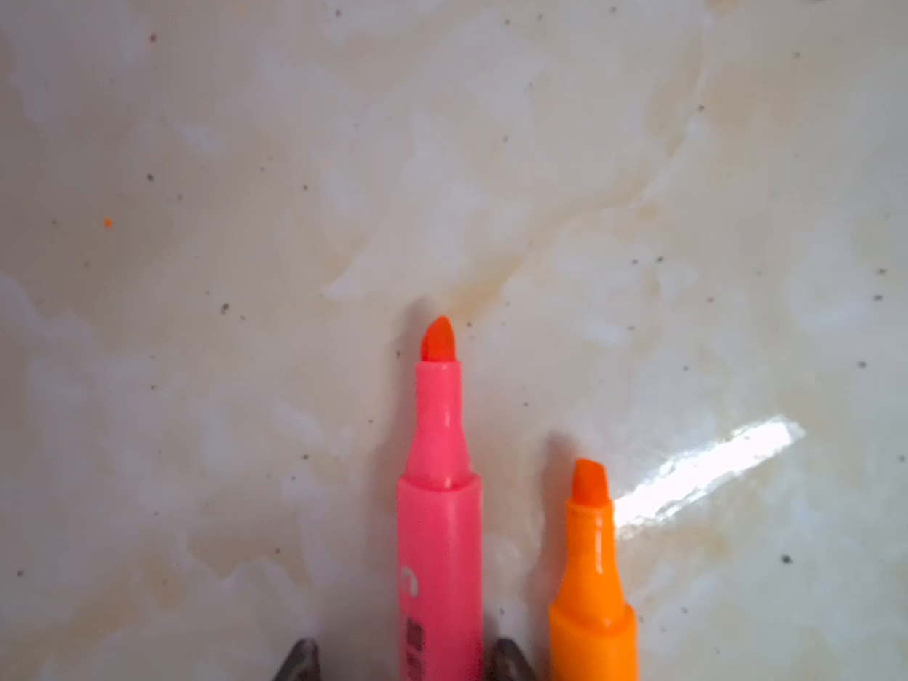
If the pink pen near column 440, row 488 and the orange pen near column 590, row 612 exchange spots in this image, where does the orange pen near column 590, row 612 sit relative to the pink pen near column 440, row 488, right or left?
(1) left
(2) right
(1)

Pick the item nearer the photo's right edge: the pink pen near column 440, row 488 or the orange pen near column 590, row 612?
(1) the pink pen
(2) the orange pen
(2)

